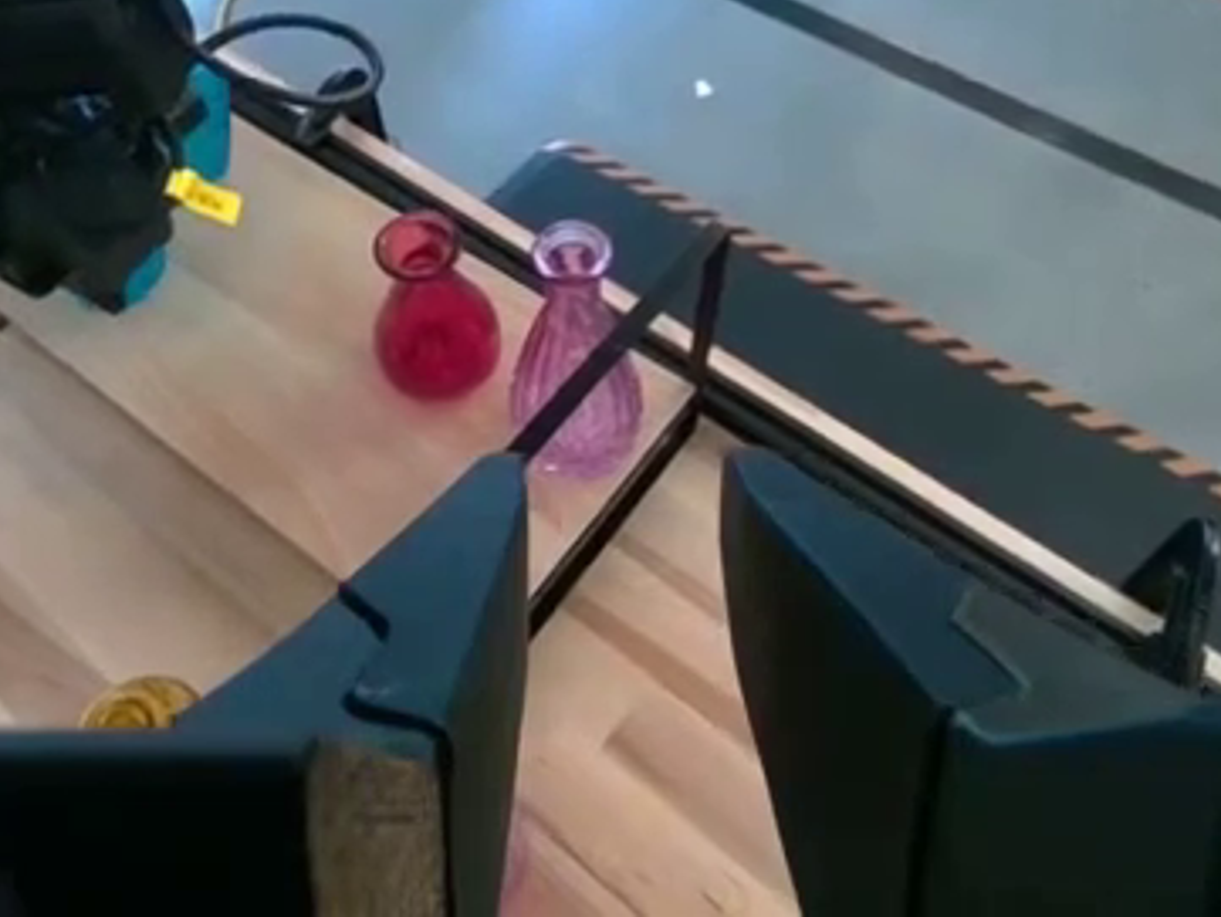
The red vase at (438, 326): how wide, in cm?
5.6
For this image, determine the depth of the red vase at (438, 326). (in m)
0.563
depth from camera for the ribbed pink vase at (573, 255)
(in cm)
47.2
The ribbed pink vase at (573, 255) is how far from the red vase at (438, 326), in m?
0.116
